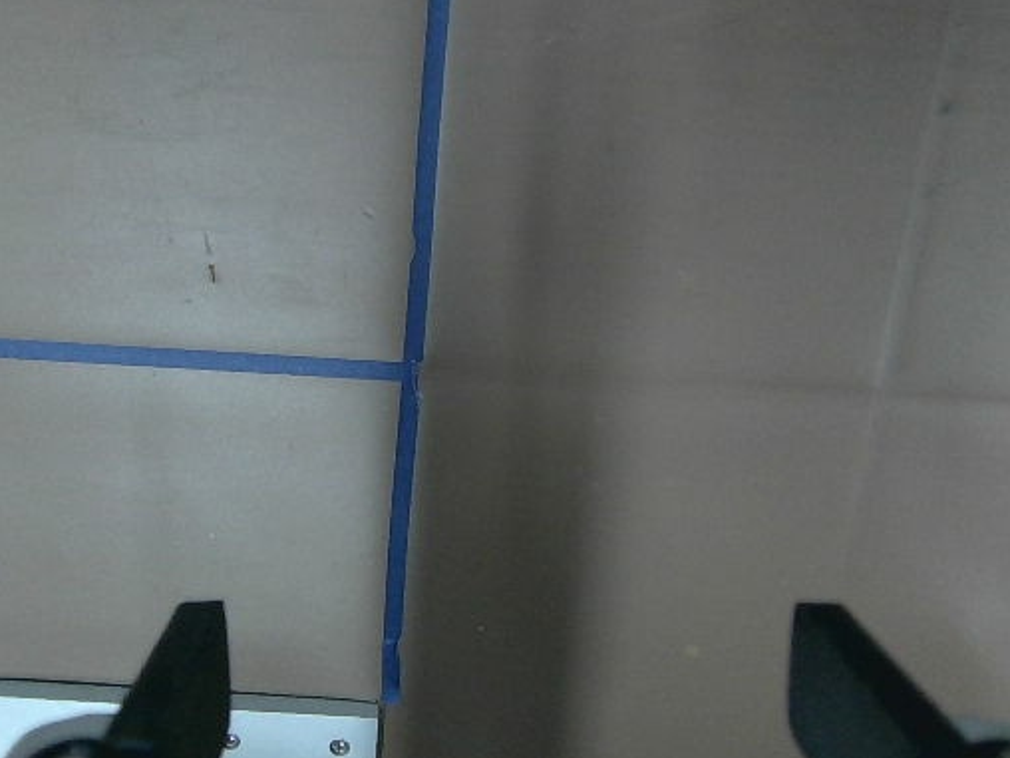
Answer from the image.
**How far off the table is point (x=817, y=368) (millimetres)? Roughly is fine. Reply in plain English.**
Its height is 0 millimeters.

